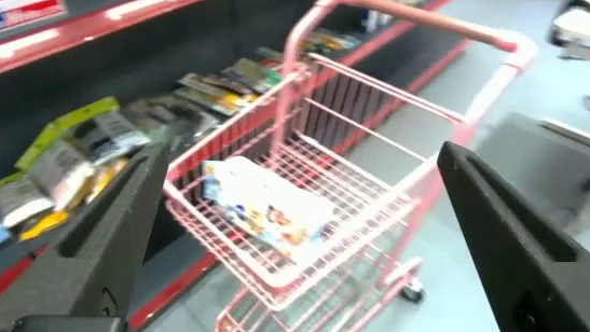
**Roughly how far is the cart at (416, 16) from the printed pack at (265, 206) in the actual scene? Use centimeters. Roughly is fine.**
47

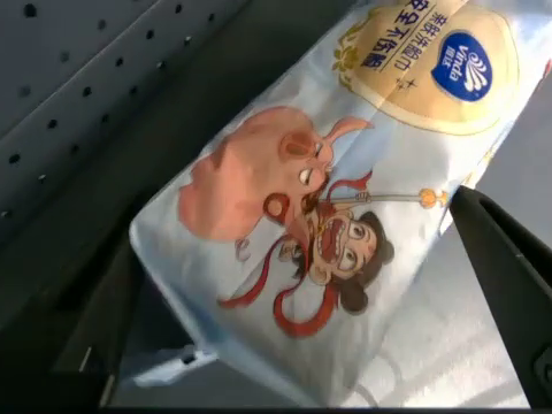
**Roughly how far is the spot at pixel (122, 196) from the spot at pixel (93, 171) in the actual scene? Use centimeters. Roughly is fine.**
2

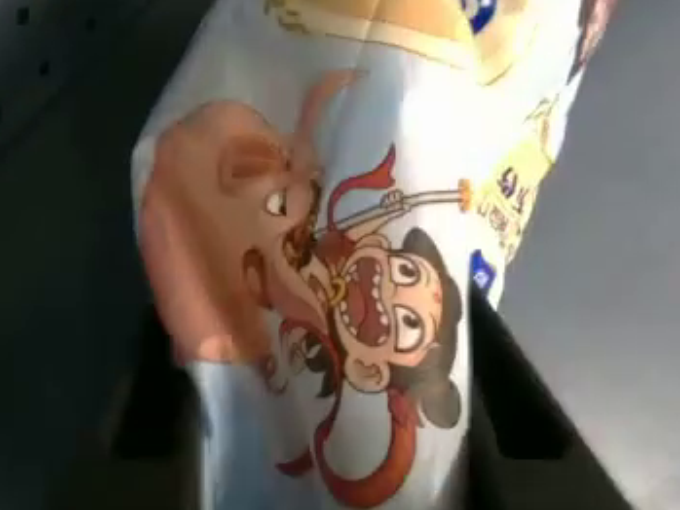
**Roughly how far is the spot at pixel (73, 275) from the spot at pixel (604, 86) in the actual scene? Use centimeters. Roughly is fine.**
20

